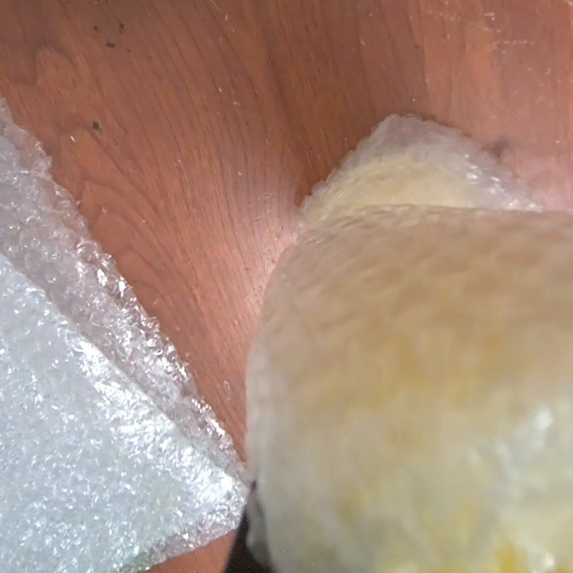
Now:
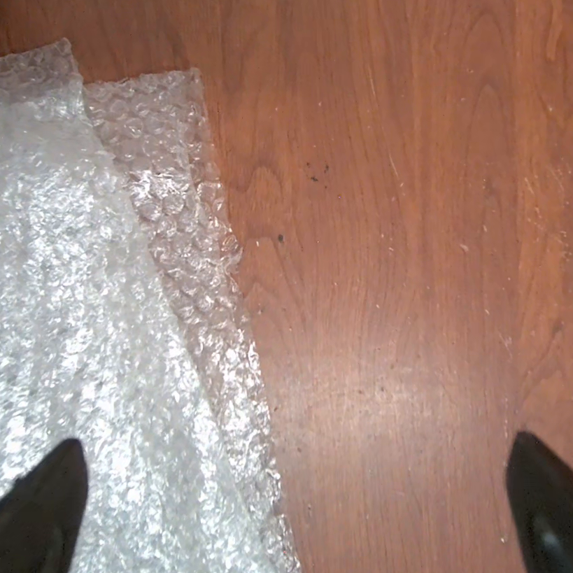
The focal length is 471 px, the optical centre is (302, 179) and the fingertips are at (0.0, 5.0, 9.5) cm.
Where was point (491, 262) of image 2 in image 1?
[382, 83]
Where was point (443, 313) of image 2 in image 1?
[328, 163]
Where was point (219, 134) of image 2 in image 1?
out of view
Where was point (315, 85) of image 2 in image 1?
out of view
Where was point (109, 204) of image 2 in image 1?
out of view
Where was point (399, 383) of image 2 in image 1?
[291, 251]
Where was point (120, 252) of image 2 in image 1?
out of view
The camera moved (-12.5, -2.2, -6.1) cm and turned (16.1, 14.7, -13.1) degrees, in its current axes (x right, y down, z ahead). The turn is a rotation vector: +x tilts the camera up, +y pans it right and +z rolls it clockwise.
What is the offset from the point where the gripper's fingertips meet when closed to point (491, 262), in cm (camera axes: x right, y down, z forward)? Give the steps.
Same point in image 1: (382, 83)
Lens distortion: small
Without the rotation = (382, 83) rotated by (-16.1, -14.7, 13.1) degrees = (264, 223)
Shift in x = 264 - 491 = -227 px
Pixels from centre = 264 - 302 = -38 px
Depth = (focal length × move right - pixels from centre × move ahead) / shift = (471 × (-12.5) - (-38) × (-6.1)) / (-227) = (-5887.5 - 231.8) / (-227) = -6119.3 / (-227) = 27.0 cm
Right of the camera ≈ 10.8 cm
Down from the camera ≈ 4.4 cm
From the fingertips = (right, down, depth) - fingertips = (10.8, 4.4, 27.0) - (0.0, 5.0, 9.5) = (10.8, -0.6, 17.5) cm
Between the fingers? no
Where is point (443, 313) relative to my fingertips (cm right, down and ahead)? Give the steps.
Same point in image 1: (328, 163)
Lens distortion: small
Without the rotation = (328, 163) rotated by (-16.1, -14.7, 13.1) degrees = (192, 291)
Shift in x = 192 - 443 = -251 px
Pixels from centre = 192 - 302 = -110 px
Depth = (focal length × move right - pixels from centre × move ahead) / shift = (471 × (-12.5) - (-110) × (-6.1)) / (-251) = (-5887.5 - 671) / (-251) = -6558.5 / (-251) = 26.1 cm
Right of the camera ≈ 7.8 cm
Down from the camera ≈ 6.9 cm
From the fingertips = (right, down, depth) - fingertips = (7.8, 6.9, 26.1) - (0.0, 5.0, 9.5) = (7.8, 1.9, 16.6) cm
Between the fingers? no
